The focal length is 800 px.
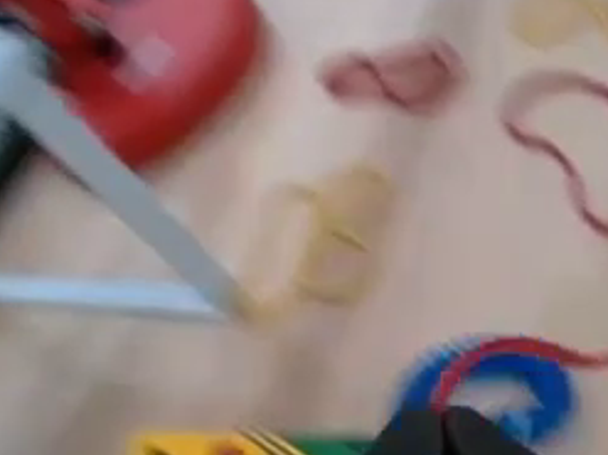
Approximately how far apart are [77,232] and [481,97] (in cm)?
22.1

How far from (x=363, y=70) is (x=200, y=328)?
0.15 metres

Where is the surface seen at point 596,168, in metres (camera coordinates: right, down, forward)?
(0.107, -0.021, 0.285)

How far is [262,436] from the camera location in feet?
0.81

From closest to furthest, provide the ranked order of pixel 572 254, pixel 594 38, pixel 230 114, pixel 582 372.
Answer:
pixel 582 372, pixel 572 254, pixel 594 38, pixel 230 114

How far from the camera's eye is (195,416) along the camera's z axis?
305mm

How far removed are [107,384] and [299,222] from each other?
107 millimetres

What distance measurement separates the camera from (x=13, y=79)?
0.819 feet

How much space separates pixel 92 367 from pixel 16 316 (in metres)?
0.08

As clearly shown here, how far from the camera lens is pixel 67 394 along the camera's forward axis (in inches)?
13.81

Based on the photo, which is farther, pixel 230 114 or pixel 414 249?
pixel 230 114

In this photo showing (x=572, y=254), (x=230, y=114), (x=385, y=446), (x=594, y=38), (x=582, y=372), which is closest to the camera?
(x=385, y=446)

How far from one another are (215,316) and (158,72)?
161mm

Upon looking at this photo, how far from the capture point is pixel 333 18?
0.44 m

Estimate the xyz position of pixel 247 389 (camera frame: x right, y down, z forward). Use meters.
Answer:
(-0.021, 0.062, 0.301)

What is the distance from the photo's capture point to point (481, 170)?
0.31m

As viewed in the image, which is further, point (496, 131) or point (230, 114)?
point (230, 114)

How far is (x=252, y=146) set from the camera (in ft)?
1.32

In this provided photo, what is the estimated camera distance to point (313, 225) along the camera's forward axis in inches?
13.44

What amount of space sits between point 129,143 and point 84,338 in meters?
0.11

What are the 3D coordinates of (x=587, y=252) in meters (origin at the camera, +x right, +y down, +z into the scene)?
(0.096, 0.008, 0.264)

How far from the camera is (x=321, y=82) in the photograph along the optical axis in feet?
1.33

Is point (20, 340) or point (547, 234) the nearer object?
point (547, 234)
